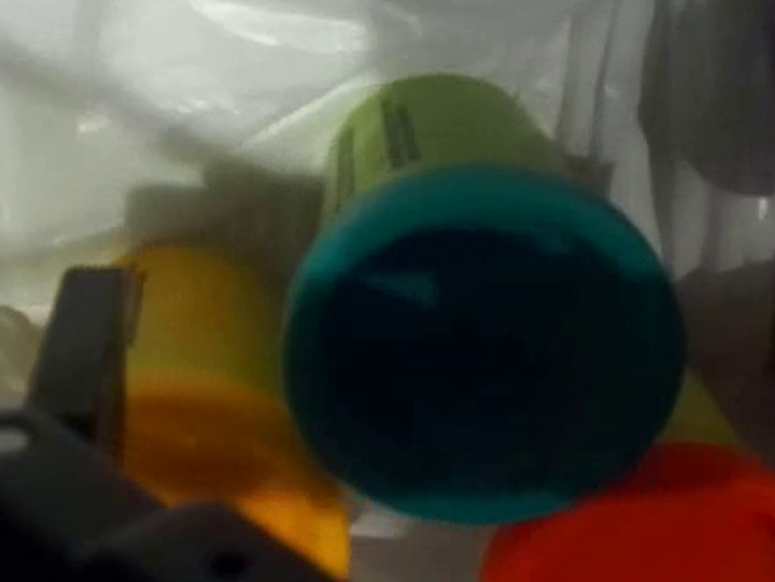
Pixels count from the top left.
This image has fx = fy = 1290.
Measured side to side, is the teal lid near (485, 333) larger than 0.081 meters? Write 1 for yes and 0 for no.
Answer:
0
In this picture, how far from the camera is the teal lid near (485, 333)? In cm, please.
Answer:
15.6 centimeters.
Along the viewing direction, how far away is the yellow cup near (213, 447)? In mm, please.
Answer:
169 millimeters.
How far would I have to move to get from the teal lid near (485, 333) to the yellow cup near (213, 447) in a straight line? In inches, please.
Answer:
1.5 inches.
